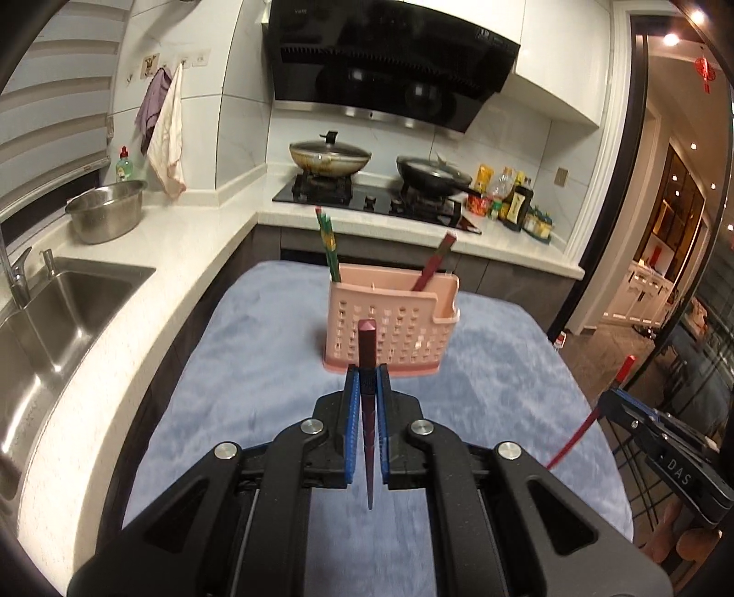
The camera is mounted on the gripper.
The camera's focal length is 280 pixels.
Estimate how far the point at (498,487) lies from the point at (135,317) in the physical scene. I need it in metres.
Around 0.487 m.
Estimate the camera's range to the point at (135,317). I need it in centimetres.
Somewhere near 33.3 cm.
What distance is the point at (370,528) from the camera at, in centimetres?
That's 22.5 cm.
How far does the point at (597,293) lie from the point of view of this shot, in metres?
It's about 1.818 m away.
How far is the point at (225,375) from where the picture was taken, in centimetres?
It's 35.7 cm away.
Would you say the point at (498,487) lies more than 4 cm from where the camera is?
Yes.
